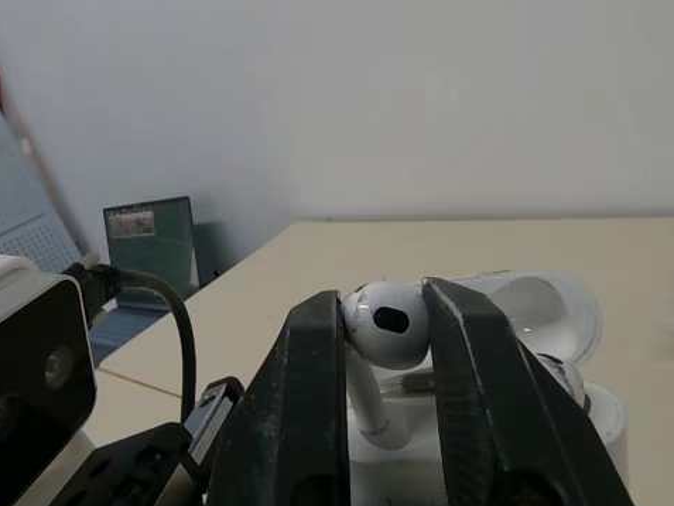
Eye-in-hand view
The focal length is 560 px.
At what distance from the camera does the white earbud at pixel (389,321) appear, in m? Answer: 0.092 m
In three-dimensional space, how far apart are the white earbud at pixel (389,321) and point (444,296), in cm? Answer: 1.0 cm
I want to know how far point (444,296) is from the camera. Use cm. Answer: 9.2 cm
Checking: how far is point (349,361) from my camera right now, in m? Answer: 0.099 m
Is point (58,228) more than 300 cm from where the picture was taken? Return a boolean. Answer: false
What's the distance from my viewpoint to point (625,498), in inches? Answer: 2.3 in
